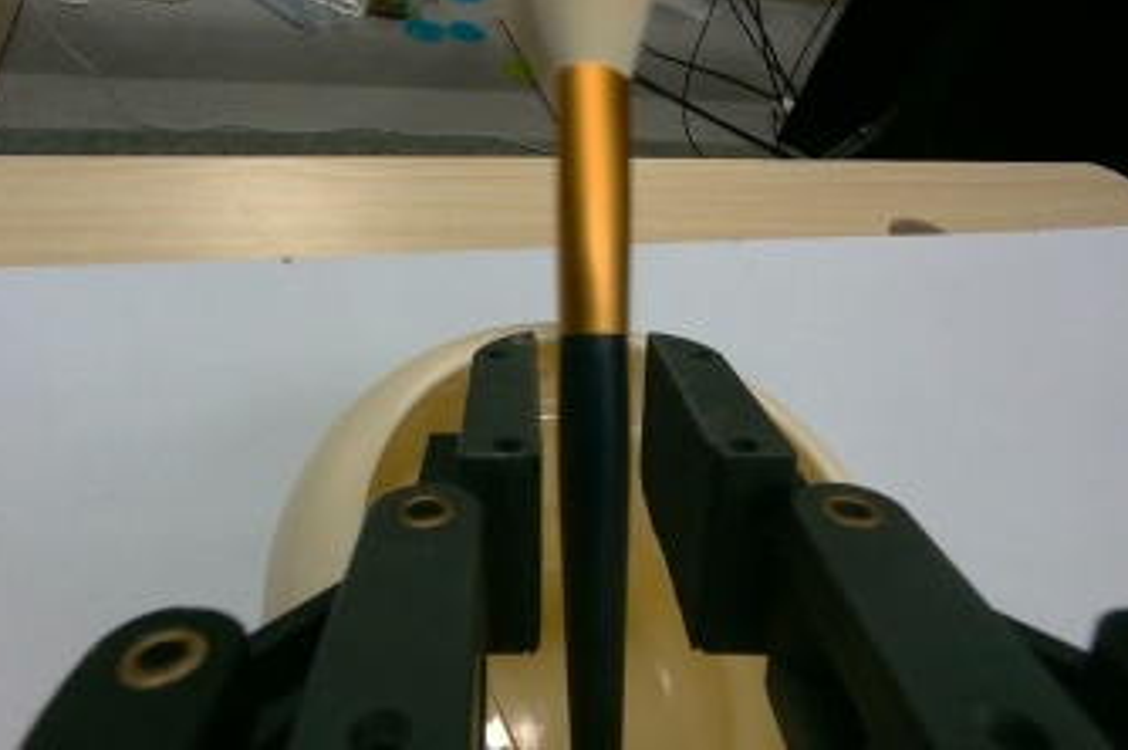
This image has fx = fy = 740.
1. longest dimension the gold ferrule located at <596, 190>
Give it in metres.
Around 0.032 m
